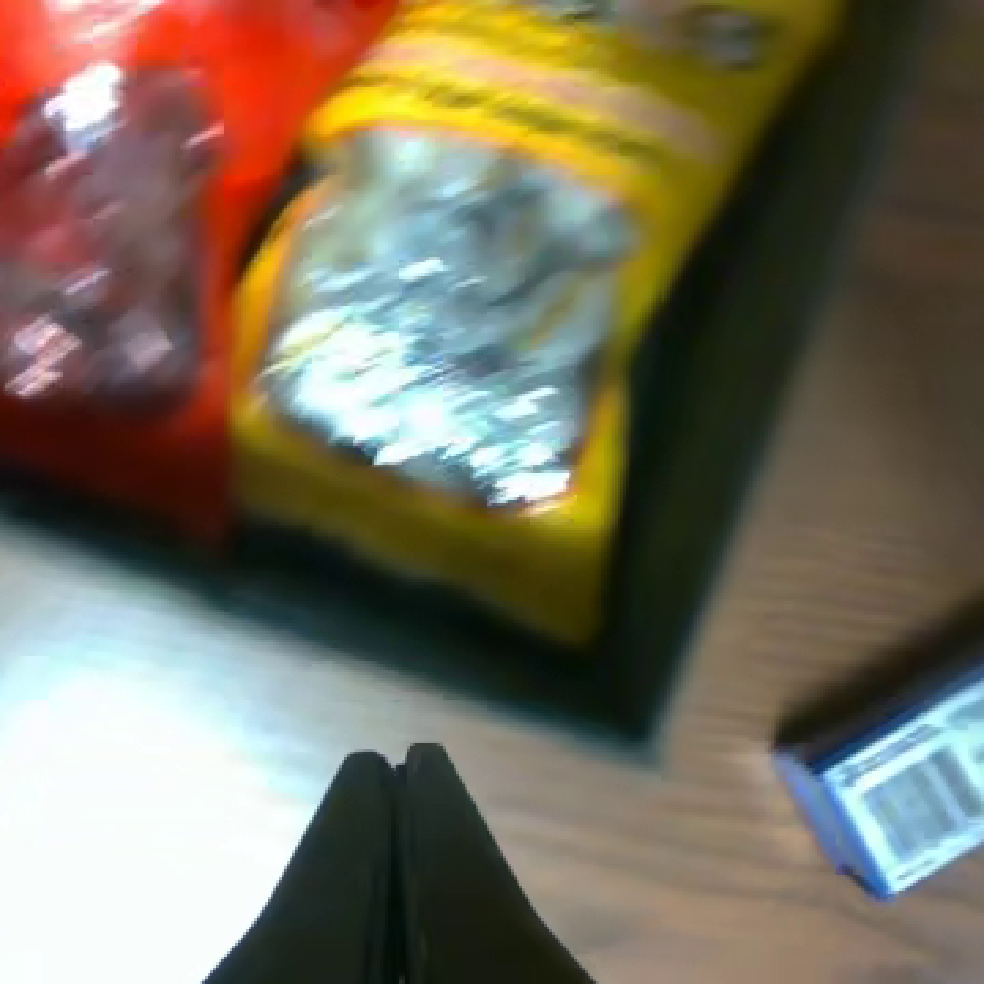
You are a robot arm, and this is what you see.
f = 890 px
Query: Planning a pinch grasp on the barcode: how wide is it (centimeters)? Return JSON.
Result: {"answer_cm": 2.4}
